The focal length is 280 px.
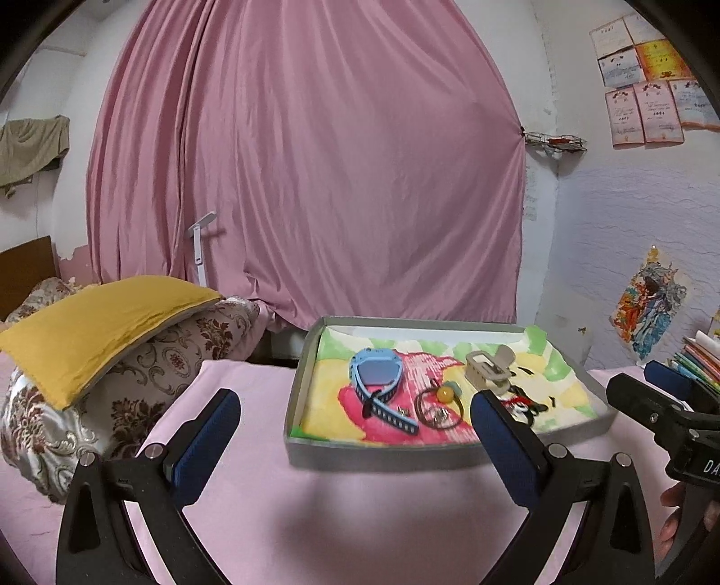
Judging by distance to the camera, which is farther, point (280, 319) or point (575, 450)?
point (280, 319)

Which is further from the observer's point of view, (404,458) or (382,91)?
(382,91)

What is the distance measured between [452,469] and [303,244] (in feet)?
3.665

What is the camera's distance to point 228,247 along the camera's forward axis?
3.875 feet

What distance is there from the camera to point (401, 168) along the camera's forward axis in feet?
3.361

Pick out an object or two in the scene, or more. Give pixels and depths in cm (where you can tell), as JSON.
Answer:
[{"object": "blue smartwatch", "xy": [376, 383]}, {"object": "tray", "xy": [383, 455], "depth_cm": 17.3}]

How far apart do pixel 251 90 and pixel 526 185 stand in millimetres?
1352

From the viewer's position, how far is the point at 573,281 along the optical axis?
3.223ft

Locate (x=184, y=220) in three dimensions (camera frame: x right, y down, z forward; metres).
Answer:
(-0.813, -0.442, 1.078)

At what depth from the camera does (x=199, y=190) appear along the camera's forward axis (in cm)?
108.0

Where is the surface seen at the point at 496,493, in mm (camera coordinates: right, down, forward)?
(110, 140, 161)

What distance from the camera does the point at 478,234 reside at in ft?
3.651

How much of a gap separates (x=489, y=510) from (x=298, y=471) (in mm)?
149

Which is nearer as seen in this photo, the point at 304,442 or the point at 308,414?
the point at 304,442

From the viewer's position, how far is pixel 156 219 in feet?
3.527

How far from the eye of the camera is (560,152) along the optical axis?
924mm

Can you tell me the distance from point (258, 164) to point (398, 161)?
59.5 cm

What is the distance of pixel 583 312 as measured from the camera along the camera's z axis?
0.909m
